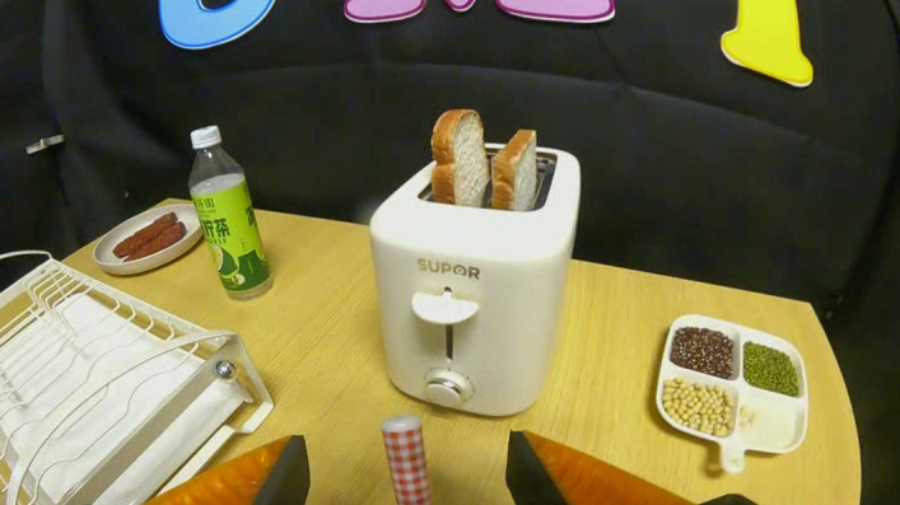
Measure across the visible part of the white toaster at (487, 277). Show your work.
Real span: about 11.1 cm
Edges: (373, 260), (564, 289)
Span in pixels = sqrt((564 - 373)^2 + (289 - 260)^2) = 193 px
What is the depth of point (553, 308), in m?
0.233
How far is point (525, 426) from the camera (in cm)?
27.7
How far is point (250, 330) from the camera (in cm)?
39.5
